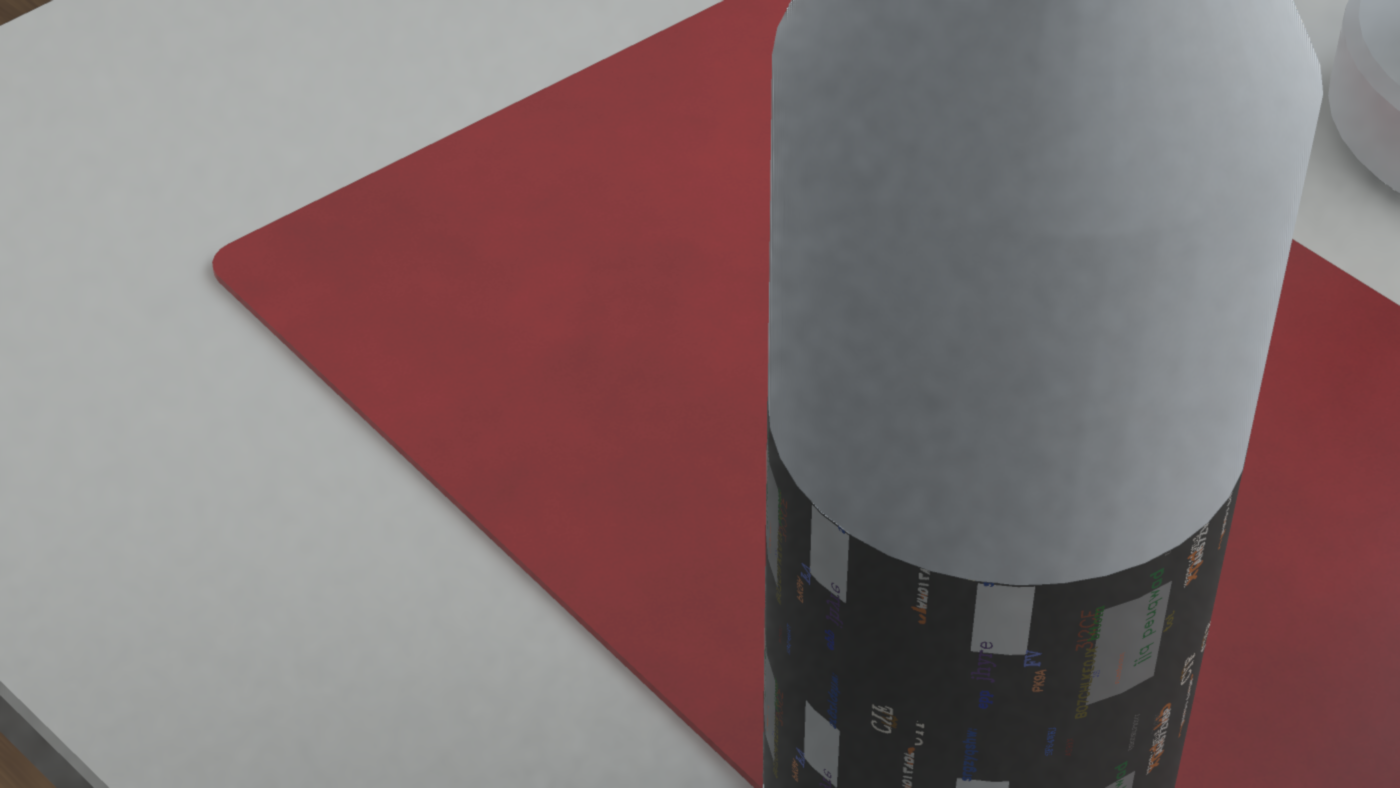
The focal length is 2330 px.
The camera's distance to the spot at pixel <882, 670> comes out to 424 millimetres.
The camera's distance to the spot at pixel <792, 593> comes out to 436 millimetres.
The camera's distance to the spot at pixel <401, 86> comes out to 768 millimetres.
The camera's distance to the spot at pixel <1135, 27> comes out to 336 millimetres.
